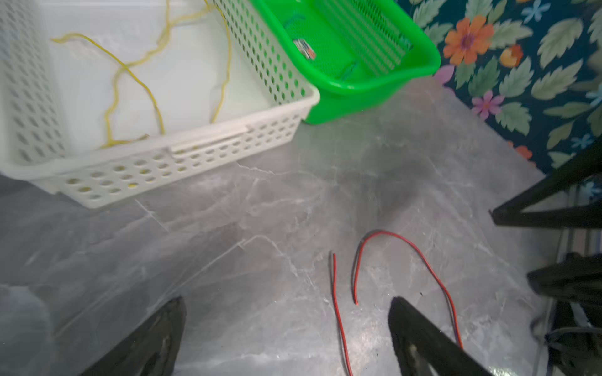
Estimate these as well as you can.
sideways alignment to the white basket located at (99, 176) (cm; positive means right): -15.9
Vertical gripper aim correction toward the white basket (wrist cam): up
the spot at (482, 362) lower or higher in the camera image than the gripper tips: lower
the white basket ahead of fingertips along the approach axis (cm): 9.8
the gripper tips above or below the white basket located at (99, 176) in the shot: below
